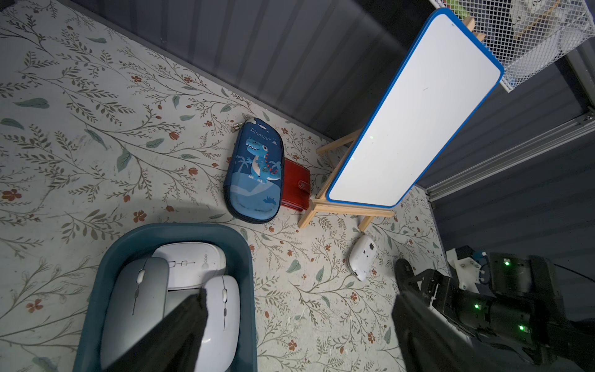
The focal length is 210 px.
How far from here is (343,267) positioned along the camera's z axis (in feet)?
1.482

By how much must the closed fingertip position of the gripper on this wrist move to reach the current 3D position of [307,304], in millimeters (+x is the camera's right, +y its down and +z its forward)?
(18, 151, 280)

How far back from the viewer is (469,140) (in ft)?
2.100

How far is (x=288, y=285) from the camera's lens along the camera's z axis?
1.225 ft

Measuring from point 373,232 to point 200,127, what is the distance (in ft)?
1.557

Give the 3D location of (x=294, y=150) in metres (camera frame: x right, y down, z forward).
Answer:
(-0.007, -0.084, 0.529)

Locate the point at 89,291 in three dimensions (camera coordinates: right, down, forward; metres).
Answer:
(-0.247, 0.118, 0.247)

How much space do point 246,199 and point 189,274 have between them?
0.136 metres

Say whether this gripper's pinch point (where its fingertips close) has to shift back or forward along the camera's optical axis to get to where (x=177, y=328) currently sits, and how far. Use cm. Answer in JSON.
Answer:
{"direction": "back", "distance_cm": 2.0}

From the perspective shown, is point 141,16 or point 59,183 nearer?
point 59,183

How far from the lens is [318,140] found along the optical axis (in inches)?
23.54

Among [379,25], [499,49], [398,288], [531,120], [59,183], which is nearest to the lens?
[59,183]

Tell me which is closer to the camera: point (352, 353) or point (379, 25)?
point (352, 353)

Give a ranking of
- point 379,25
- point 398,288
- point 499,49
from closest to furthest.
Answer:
point 499,49, point 379,25, point 398,288

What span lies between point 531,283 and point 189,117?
0.628m

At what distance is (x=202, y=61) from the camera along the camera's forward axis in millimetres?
498

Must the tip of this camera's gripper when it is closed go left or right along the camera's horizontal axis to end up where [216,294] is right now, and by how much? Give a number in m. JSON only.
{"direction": "left", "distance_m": 0.104}

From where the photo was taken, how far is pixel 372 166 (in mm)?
378

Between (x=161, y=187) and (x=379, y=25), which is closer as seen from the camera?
(x=161, y=187)

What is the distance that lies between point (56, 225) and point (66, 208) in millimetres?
21

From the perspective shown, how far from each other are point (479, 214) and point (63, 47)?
1110 mm

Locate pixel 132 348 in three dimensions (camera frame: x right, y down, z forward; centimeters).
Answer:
(-5.2, 4.8, 6.5)

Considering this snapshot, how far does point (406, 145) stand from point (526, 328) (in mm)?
296

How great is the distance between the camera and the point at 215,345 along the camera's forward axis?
0.823 ft

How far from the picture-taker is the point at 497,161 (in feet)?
2.245

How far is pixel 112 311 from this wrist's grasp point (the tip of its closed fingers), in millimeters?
247

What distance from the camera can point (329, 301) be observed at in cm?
40.0
